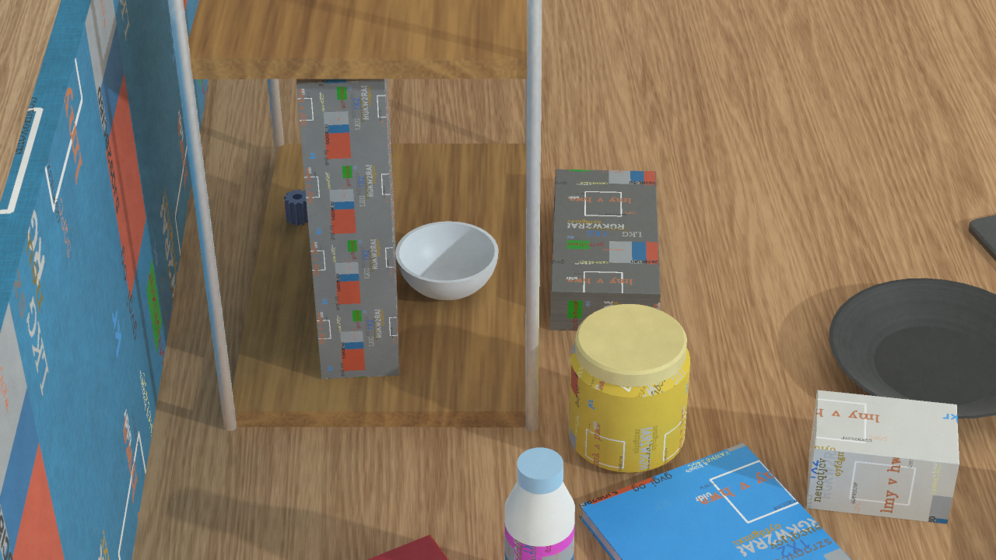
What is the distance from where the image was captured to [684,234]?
5.239 ft

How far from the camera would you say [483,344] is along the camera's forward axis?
1.454m

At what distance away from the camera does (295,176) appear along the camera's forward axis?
164.2 cm

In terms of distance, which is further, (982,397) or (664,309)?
(664,309)

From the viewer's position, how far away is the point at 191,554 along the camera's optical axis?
129.8 centimetres

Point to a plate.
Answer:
[920,343]

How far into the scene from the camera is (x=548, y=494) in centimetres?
118.1

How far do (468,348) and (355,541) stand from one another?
0.211 m

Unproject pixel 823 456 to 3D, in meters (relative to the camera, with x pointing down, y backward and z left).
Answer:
(0.125, -1.296, -0.230)

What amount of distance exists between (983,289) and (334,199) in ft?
1.787

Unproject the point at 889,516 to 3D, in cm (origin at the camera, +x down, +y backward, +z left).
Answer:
(17.1, -132.1, -28.2)

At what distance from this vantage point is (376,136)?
1.289m

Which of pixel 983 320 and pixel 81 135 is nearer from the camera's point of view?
pixel 81 135

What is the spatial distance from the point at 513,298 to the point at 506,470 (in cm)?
18.7

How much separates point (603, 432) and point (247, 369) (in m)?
0.292

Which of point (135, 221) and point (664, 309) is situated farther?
point (664, 309)

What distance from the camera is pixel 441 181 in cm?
163.5

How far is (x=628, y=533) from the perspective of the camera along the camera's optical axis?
4.244 ft
